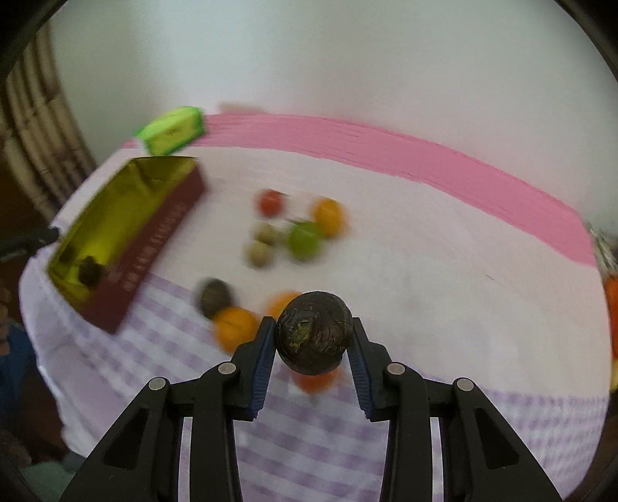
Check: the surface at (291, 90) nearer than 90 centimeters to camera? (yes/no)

yes

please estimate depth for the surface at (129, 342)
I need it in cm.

approximately 18.0 centimeters

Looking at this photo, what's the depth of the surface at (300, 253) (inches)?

approximately 8.5 inches

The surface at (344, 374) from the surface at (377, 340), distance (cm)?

approximately 4.0 centimeters

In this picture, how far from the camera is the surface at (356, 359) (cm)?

approximately 8.9 centimeters

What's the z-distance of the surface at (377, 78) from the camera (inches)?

approximately 12.2 inches

